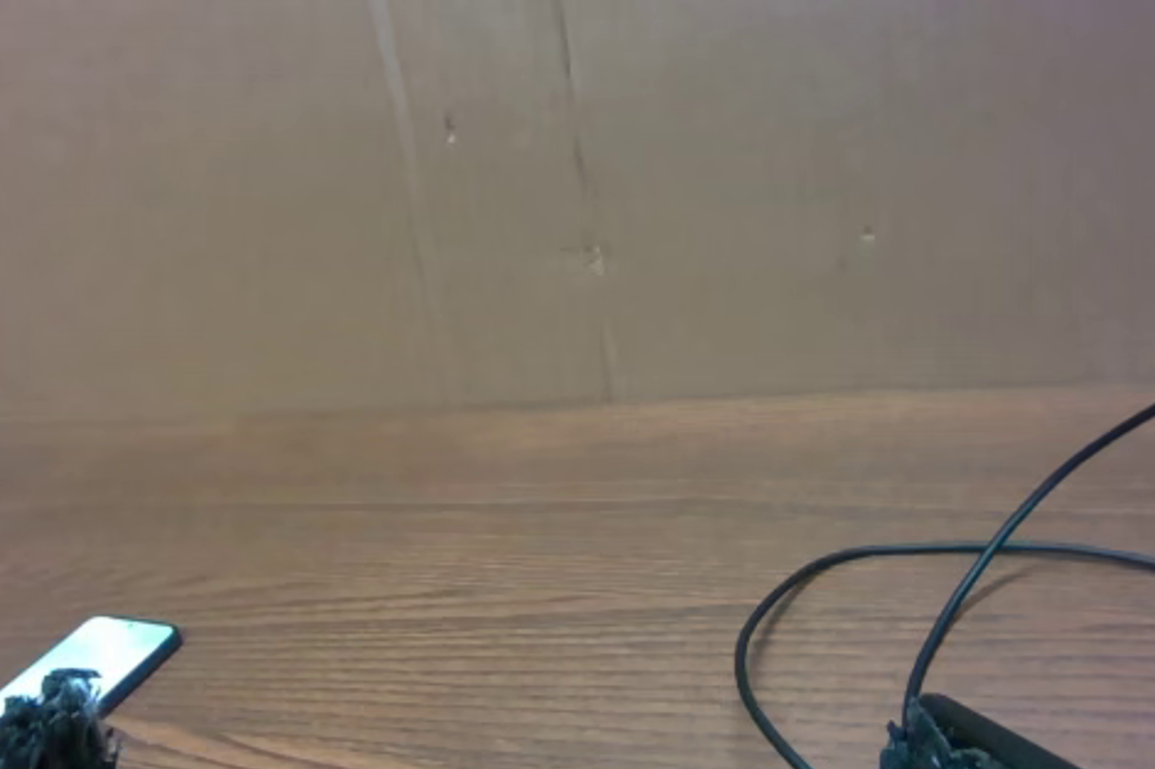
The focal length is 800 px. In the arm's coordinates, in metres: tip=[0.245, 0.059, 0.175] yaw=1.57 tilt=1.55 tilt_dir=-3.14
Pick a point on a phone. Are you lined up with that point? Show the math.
Phone: at (119, 647)
Spot straight below the gripper: below the picture
Gap right in the picture ≈ -0.263 m
Gap up in the picture ≈ 0.282 m
Picture right, in the arm's axes = (cos(yaw), sin(yaw)) = (cos(1.57), sin(1.57)) = (0.001, 1.000)
Picture up, in the arm's axes = (-sin(yaw), cos(yaw)) = (-1.000, 0.001)
Move = gap right · picture right + gap up · picture up = -0.263 · (0.001, 1.000) + 0.282 · (-1.000, 0.001) = (-0.282, -0.263) m
Target = tip + move = (0.245, 0.059) + (-0.282, -0.263) = (-0.037, -0.204) m
Distance to move = √((-0.282)² + (-0.263)²) = 0.386 m
Lined up (within 0.02 m)? 0.386 ≥ 0.02, so no
